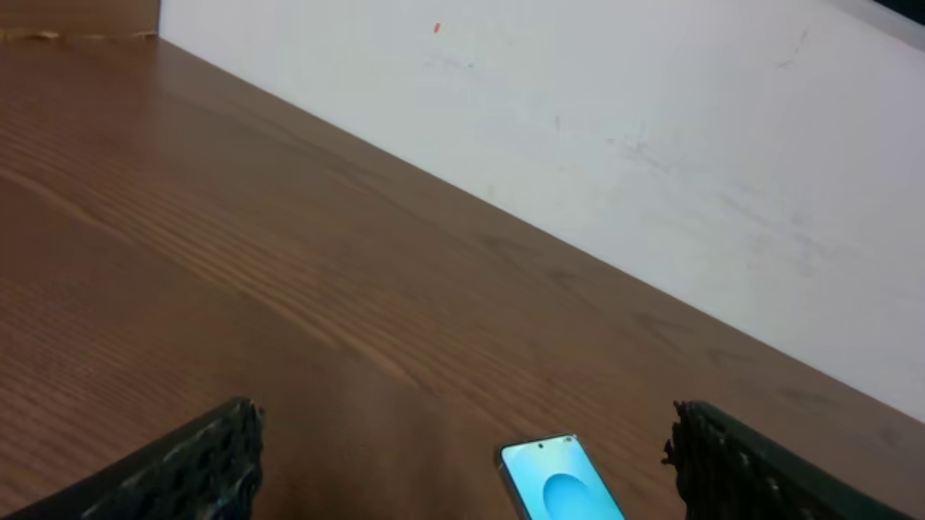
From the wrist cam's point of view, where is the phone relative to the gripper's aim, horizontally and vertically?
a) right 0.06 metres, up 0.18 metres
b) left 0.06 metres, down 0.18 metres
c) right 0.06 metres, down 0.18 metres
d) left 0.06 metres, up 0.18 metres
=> c)
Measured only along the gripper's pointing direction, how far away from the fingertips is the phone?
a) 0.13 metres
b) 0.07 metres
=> a)
